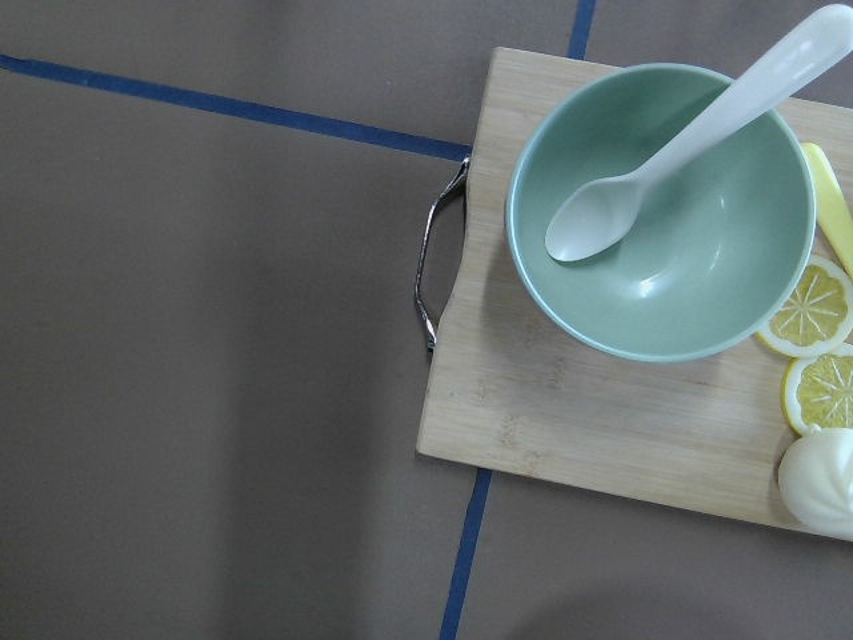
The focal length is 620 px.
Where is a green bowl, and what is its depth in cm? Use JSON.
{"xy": [709, 263], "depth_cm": 32.0}
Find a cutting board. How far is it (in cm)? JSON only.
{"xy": [525, 400], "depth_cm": 35.9}
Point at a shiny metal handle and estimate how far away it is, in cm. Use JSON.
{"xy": [455, 187], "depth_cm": 36.5}
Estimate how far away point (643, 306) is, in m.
0.327
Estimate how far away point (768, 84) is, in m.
0.268
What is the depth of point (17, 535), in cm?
38.3
